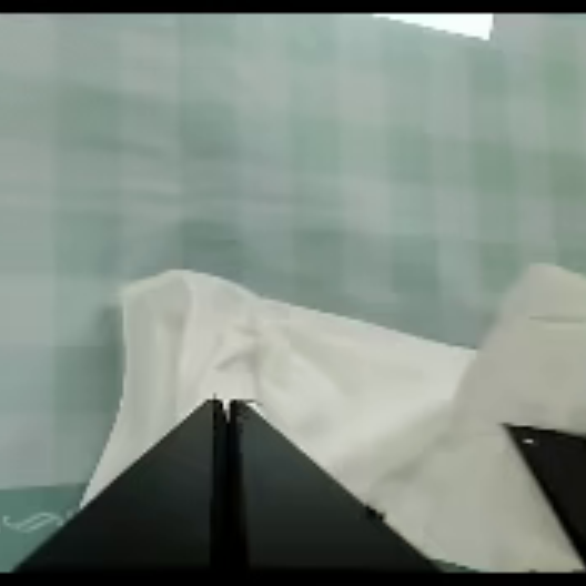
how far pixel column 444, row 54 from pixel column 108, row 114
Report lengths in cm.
about 26.2 cm
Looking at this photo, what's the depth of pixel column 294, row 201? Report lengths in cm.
about 51.5 cm
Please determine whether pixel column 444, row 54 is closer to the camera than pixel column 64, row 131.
no
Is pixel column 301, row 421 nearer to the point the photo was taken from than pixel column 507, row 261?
yes
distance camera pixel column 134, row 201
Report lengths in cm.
about 46.2 cm
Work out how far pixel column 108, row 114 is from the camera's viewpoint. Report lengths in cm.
about 46.1 cm
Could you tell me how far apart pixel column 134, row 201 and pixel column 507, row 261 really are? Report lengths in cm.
about 28.4 cm
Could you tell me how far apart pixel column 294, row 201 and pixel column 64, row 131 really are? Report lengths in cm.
about 15.0 cm
